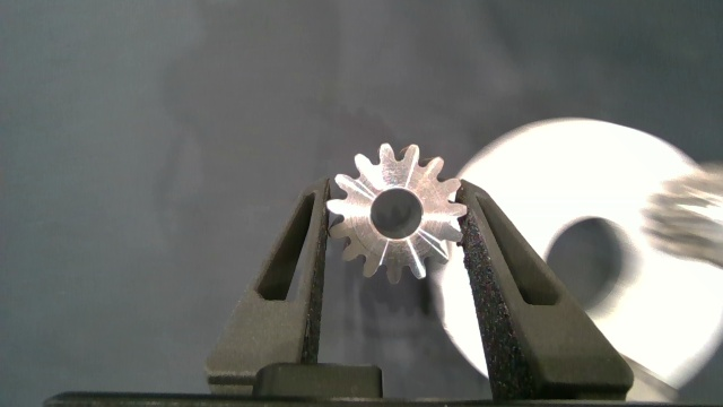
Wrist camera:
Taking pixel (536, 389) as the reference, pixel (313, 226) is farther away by 3.2 cm.
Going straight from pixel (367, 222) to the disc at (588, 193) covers 12.0 cm.
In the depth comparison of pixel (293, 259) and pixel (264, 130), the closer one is pixel (293, 259).
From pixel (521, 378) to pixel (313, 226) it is 5.8 cm.
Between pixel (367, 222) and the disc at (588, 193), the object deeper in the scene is the disc at (588, 193).
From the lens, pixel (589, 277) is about 17.8 cm away.
